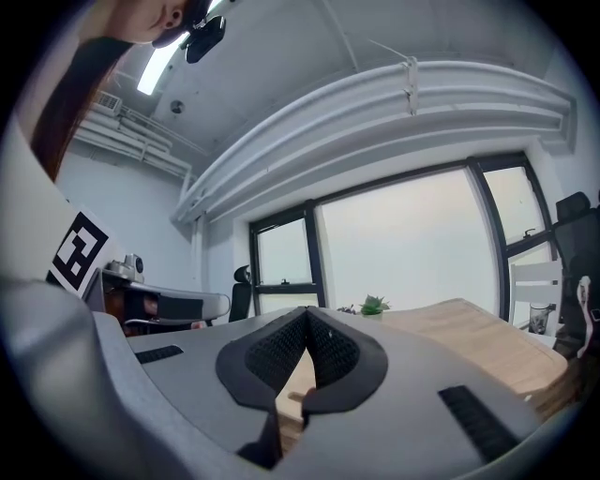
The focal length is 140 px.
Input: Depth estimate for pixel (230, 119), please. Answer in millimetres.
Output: Around 1621 millimetres
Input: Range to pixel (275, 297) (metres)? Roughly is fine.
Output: Around 1.60 metres
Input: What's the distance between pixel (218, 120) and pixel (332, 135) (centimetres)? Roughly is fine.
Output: Around 197 centimetres
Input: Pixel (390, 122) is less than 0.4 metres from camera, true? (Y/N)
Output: N
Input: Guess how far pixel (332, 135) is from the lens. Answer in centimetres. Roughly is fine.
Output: Around 91 centimetres
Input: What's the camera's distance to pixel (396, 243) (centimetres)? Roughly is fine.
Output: Around 112 centimetres
